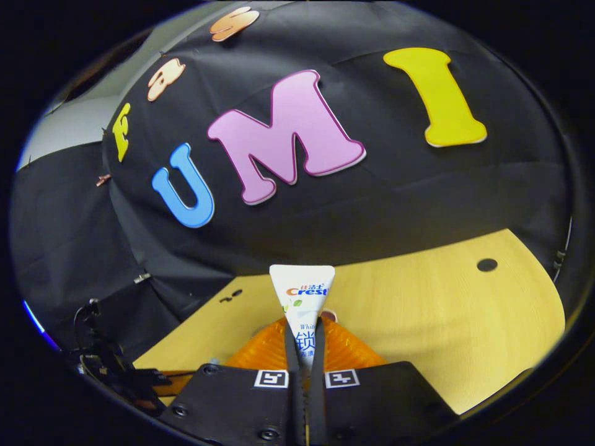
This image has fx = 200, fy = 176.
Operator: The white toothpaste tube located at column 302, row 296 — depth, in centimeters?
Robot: 14.0 cm
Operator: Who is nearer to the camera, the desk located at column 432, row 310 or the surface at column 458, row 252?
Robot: the desk located at column 432, row 310
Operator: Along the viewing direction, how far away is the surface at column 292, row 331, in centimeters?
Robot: 10.9 cm
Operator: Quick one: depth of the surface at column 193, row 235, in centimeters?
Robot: 76.6 cm
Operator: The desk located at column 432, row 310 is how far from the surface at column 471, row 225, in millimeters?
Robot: 295 mm
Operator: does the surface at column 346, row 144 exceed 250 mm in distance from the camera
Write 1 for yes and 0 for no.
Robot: 1
